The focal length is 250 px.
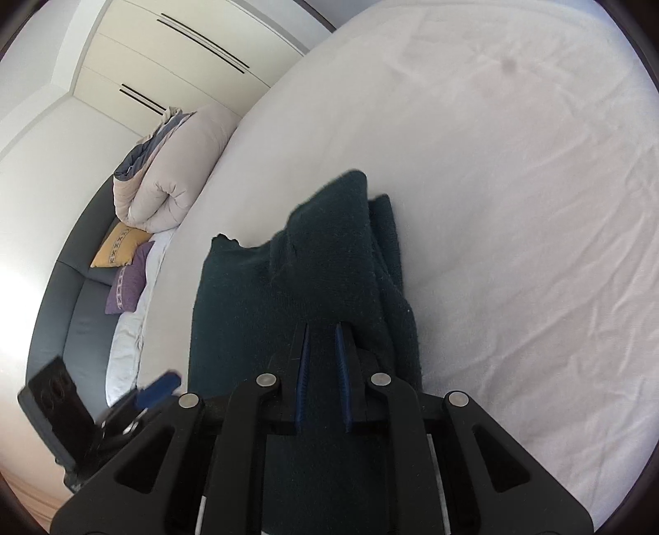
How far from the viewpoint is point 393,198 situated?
0.739 ft

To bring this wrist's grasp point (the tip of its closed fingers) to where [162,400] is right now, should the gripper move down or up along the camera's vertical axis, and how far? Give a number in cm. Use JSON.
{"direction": "down", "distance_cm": 12.5}

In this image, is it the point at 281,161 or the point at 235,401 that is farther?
the point at 281,161

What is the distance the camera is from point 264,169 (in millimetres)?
519

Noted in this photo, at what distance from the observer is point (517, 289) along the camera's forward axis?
0.119 meters

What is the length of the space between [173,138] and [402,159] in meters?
1.255

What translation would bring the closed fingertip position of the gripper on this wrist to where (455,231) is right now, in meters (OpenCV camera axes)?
(0.096, -0.063, 0.037)

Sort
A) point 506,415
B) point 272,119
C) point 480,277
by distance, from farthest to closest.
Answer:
point 272,119
point 480,277
point 506,415

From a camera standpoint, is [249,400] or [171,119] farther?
[171,119]

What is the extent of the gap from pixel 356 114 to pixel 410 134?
0.482ft

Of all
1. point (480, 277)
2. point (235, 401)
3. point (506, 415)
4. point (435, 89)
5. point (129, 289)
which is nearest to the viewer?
point (235, 401)

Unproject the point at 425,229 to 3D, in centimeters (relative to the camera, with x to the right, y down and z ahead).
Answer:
(8.1, -3.0, 18.7)

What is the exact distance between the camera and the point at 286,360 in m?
0.090

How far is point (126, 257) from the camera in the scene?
3.792ft

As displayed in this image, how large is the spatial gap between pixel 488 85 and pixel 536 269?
208mm

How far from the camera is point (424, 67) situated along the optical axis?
0.264m

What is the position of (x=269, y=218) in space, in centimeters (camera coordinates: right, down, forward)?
(-8.2, -7.9, 39.4)

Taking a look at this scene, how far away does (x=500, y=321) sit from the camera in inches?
4.78

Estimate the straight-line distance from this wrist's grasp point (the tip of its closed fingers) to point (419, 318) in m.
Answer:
0.074

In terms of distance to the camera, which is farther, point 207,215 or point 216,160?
point 216,160

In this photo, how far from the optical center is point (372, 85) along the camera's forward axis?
1.149 ft

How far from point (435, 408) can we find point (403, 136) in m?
0.270

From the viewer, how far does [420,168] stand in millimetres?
214

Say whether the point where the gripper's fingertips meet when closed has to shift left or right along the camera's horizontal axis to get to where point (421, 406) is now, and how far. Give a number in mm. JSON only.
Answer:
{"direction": "right", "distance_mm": 31}

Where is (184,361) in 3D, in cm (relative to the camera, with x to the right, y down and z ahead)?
(-28.0, 19.0, 44.4)

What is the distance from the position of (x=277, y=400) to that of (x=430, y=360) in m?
0.112

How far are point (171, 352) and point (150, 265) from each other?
2.715 feet
